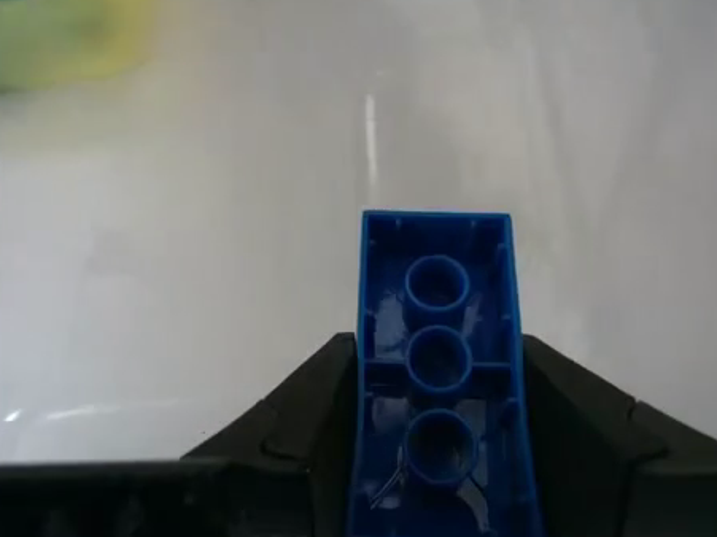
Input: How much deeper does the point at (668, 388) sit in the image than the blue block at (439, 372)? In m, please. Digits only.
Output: 0.088
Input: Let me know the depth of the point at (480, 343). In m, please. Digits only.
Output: 0.105
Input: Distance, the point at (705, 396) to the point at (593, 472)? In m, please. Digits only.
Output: 0.158
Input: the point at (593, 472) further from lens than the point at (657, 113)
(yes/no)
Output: no
